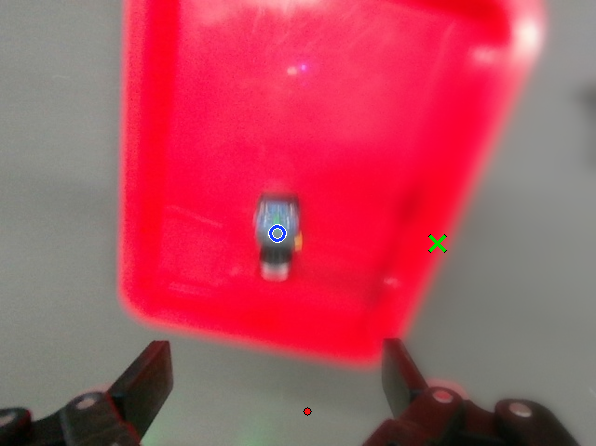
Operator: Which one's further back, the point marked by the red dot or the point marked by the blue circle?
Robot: point marked by the red dot
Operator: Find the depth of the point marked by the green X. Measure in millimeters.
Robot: 297
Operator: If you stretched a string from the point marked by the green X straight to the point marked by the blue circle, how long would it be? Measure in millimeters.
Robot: 133
